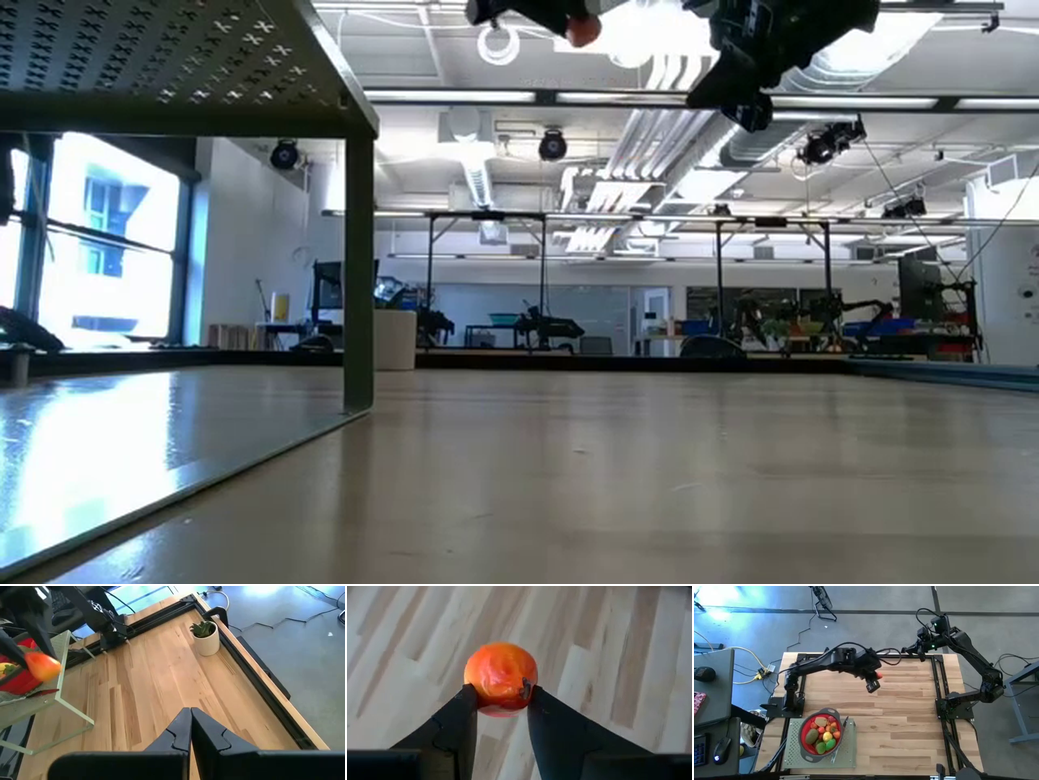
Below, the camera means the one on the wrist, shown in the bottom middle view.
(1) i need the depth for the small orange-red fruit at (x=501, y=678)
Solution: 9.9 centimeters.
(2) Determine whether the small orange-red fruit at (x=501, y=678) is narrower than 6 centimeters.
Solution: Yes.
